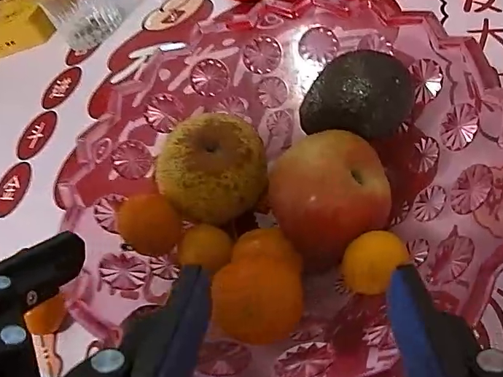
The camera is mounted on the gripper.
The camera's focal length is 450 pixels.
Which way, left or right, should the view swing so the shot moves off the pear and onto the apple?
Right
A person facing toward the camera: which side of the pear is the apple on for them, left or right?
Left
